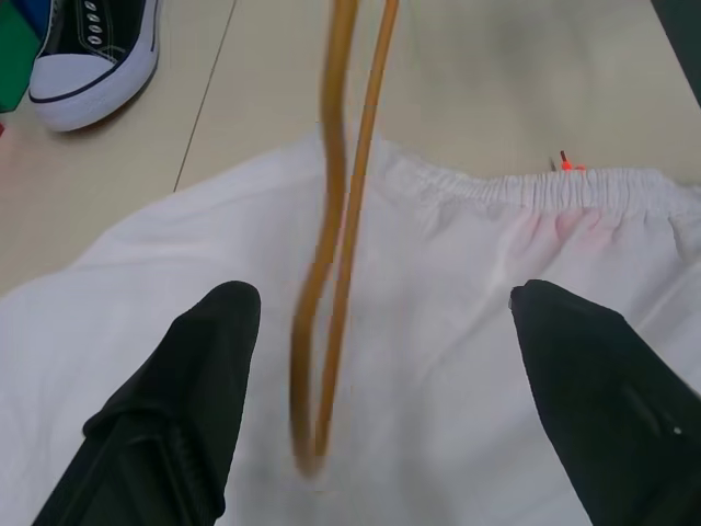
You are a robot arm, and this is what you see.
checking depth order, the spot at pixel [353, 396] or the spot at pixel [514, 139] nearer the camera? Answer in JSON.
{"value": "spot at pixel [353, 396]"}
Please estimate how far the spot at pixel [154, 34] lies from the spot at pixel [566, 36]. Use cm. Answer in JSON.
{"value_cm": 36.8}
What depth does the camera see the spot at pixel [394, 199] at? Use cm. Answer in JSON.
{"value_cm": 26.4}
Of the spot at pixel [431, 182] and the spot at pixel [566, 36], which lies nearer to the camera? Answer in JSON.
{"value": "spot at pixel [431, 182]"}
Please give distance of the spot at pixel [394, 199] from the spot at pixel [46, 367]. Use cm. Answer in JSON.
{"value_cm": 22.2}
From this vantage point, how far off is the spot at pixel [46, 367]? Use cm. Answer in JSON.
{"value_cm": 24.3}
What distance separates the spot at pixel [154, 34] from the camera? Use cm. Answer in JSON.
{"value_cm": 41.1}
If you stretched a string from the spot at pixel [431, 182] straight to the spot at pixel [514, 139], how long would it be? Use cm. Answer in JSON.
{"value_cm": 7.4}
